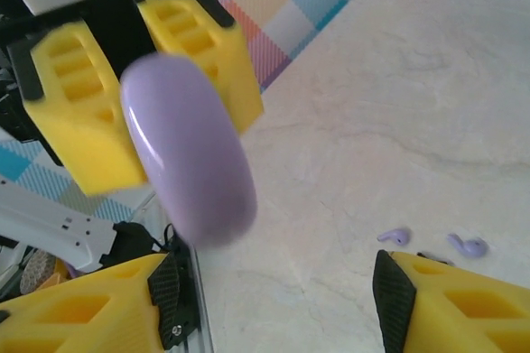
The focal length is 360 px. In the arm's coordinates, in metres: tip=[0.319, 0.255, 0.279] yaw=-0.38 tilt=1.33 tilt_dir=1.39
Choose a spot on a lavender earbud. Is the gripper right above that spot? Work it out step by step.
Lavender earbud: at (475, 248)
Where the gripper would land: (274, 271)
Error right in the picture ≈ 0.016 m
Error up in the picture ≈ 0.112 m
Picture right, in the arm's axes = (cos(yaw), sin(yaw)) = (cos(-0.38), sin(-0.38)) = (0.929, -0.371)
Picture up, in the arm's axes = (-sin(yaw), cos(yaw)) = (0.371, 0.929)
Move = error right × picture right + error up × picture up = 0.016 × (0.929, -0.371) + 0.112 × (0.371, 0.929) = (0.056, 0.098) m
New position = tip + move = (0.319, 0.255) + (0.056, 0.098) = (0.375, 0.353) m
Distance to move = √(0.056² + 0.098²) = 0.113 m
Lined up (within 0.02 m)? 0.113 ≥ 0.02, so no
